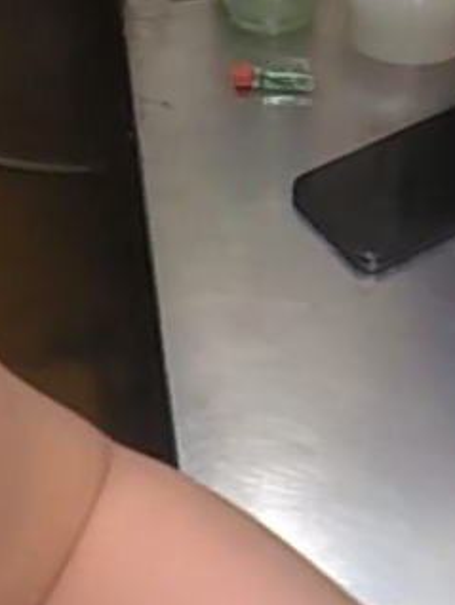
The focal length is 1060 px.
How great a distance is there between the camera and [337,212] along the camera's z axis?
2.566 ft

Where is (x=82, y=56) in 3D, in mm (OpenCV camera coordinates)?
(-258, -439, 1851)

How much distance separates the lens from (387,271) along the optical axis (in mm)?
599

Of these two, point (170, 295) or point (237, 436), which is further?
point (170, 295)

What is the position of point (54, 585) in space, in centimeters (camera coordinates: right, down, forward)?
(-5.5, 8.9, 34.9)

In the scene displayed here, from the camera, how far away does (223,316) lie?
57.4 cm

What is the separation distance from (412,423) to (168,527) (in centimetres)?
20.7

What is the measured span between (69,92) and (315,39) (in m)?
1.179

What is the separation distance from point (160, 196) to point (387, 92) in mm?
203

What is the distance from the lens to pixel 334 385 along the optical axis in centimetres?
54.7

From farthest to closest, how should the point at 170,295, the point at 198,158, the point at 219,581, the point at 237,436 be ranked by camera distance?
the point at 198,158 > the point at 170,295 > the point at 237,436 > the point at 219,581

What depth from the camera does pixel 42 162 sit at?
173.8cm

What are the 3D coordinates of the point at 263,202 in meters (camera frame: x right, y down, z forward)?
(0.022, -0.060, 0.636)

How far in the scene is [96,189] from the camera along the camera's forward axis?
5.539 ft

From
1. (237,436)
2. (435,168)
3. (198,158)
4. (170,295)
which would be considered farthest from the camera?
(435,168)

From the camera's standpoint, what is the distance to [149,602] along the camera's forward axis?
1.114ft

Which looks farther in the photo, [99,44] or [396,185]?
[99,44]

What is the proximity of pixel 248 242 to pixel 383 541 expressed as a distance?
0.193 meters

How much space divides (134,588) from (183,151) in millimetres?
370

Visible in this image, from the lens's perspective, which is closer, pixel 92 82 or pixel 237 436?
pixel 237 436

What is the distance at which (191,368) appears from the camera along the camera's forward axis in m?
0.550

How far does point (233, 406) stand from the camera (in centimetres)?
53.6

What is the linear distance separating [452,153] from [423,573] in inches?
13.81
